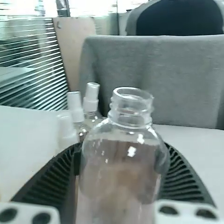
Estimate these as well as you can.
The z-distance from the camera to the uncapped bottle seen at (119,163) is 104 mm.
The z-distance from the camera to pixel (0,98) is 1005 mm.
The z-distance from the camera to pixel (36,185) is 88 mm.
